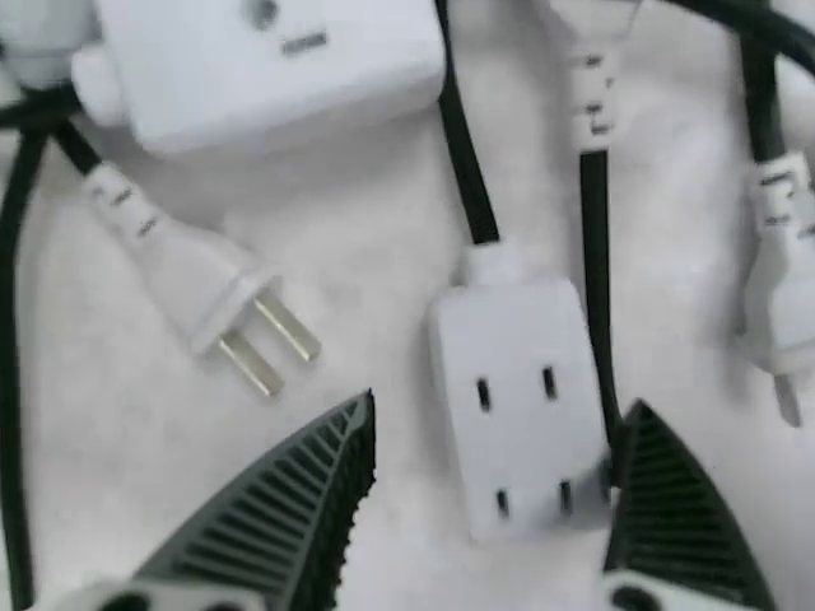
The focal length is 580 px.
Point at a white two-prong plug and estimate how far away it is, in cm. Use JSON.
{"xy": [201, 279], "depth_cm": 10.7}
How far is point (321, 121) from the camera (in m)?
0.097
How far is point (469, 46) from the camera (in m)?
0.096
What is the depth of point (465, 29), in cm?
9.5
